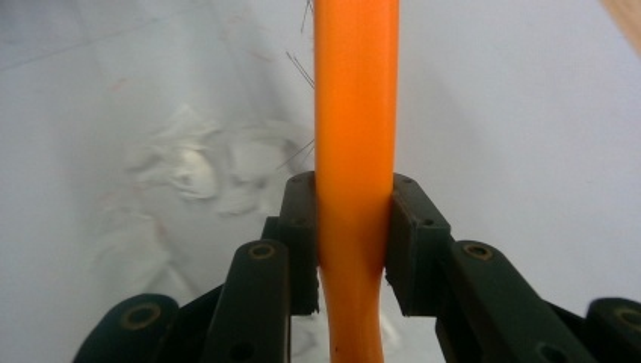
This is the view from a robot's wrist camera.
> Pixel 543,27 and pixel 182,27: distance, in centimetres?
Roughly 28.5 cm.
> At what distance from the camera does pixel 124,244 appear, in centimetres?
Somewhere near 20.4 cm.
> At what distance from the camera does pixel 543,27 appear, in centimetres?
26.5 cm, roughly.
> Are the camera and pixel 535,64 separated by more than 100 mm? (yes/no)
yes
